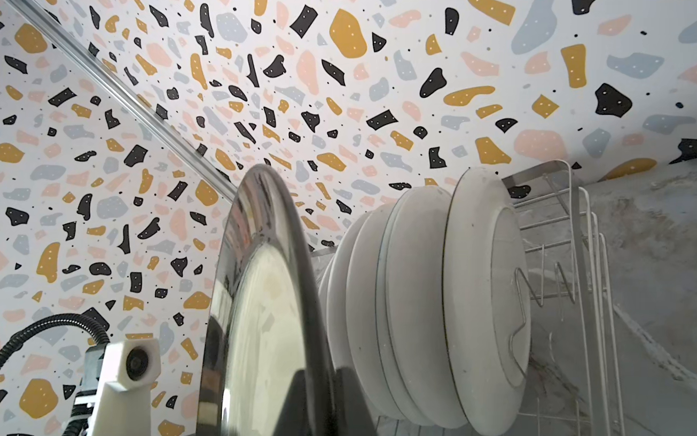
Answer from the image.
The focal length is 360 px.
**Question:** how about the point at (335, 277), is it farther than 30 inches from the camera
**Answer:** No.

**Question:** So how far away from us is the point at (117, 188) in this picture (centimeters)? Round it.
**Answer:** ~81 centimeters.

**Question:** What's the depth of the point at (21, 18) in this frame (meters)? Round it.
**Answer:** ~0.73 meters.

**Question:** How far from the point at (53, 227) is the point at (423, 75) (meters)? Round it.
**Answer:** ~0.80 meters.

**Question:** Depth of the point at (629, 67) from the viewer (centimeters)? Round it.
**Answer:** ~38 centimeters.

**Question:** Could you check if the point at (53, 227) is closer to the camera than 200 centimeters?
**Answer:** Yes.

